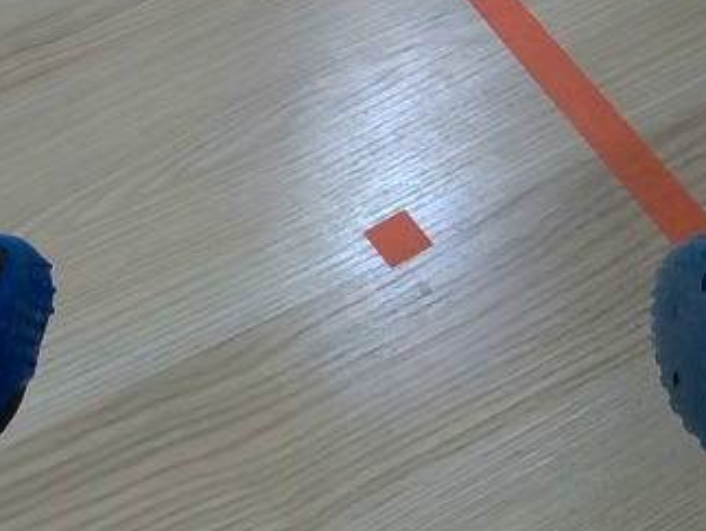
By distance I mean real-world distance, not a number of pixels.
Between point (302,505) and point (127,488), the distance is 64 millimeters.
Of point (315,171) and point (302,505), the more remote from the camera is point (315,171).
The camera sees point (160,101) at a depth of 379 millimeters.
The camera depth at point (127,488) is 308 millimeters.
